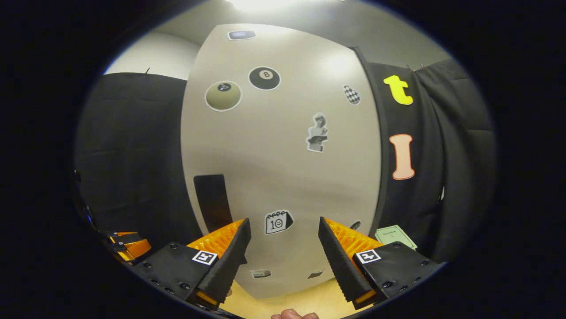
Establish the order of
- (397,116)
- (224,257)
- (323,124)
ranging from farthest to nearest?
(397,116) > (323,124) > (224,257)

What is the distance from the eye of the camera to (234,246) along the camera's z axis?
0.09 metres

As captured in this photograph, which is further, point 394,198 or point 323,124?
point 394,198

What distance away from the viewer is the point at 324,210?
0.749 feet

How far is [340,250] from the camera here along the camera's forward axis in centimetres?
7.9

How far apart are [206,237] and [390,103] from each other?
103.2 cm

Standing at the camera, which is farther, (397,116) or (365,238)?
(397,116)

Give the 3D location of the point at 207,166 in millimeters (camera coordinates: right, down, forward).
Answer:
(-93, 5, 154)

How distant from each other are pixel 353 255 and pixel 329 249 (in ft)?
0.12

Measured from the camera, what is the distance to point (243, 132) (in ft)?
0.56

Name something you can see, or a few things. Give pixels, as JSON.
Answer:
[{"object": "cabinet door", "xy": [283, 155]}]

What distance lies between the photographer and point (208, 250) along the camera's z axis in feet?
0.25

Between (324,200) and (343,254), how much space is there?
155 mm

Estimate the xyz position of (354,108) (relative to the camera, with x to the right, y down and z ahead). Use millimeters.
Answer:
(140, -121, 234)

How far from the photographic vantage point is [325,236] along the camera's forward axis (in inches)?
4.57

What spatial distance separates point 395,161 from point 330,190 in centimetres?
70.9

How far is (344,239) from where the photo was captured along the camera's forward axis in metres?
0.10

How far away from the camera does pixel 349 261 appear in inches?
2.49
